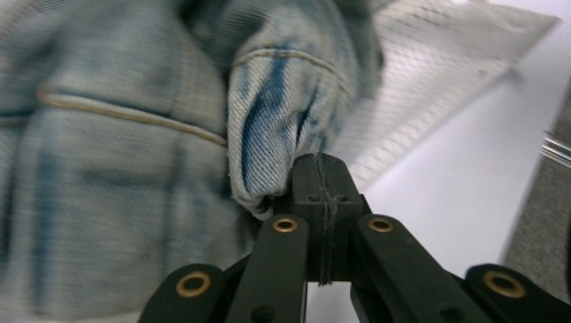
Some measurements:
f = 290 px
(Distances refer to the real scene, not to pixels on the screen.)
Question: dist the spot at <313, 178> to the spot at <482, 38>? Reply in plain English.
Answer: A straight line from the spot at <313, 178> to the spot at <482, 38> would be 6.9 in long.

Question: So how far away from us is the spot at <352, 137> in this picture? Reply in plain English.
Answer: The camera sees the spot at <352, 137> at a depth of 6.2 in.

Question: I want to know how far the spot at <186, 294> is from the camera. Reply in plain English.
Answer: In this image, the depth of the spot at <186, 294> is roughly 2.1 in.

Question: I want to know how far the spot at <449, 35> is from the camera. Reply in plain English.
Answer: The estimated depth of the spot at <449, 35> from the camera is 7.7 in.

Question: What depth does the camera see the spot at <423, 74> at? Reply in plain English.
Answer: The z-distance from the camera to the spot at <423, 74> is 7.2 in.

